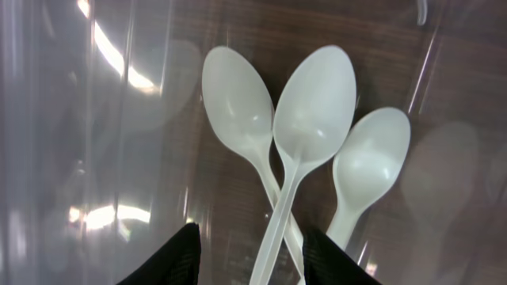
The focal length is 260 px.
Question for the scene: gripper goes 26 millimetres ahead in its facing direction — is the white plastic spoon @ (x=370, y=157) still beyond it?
yes
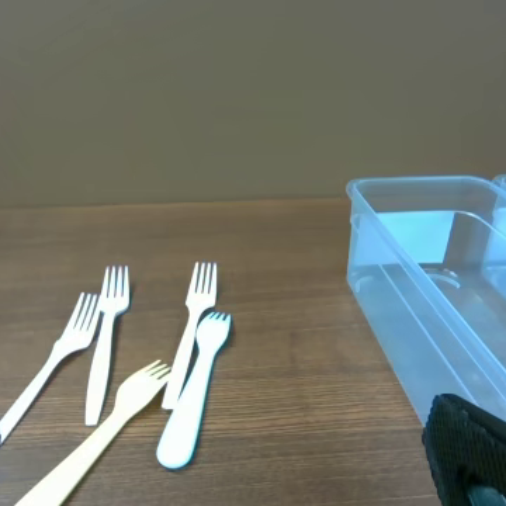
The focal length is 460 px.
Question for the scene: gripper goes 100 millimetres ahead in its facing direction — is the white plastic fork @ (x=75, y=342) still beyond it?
yes
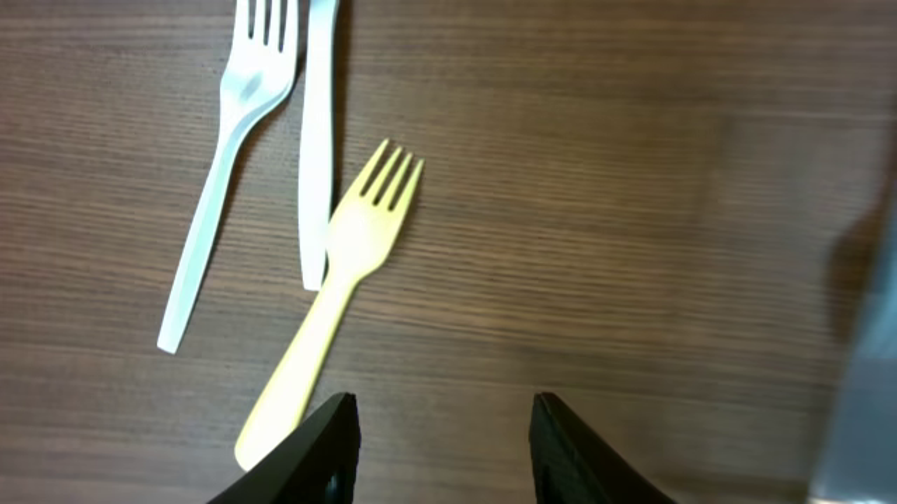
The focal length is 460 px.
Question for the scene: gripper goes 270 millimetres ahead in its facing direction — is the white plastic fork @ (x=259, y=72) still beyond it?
no
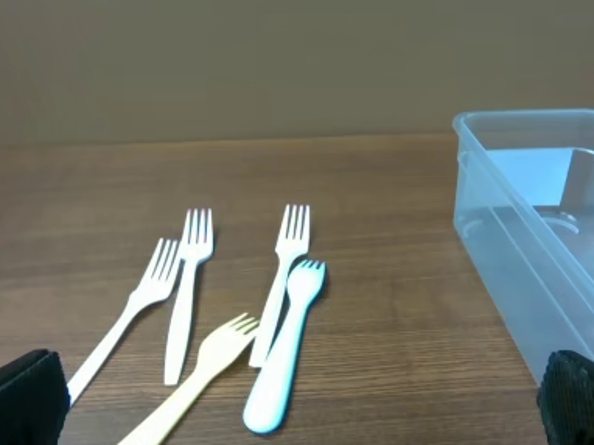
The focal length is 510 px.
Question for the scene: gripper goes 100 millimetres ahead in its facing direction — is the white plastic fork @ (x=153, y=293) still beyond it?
yes
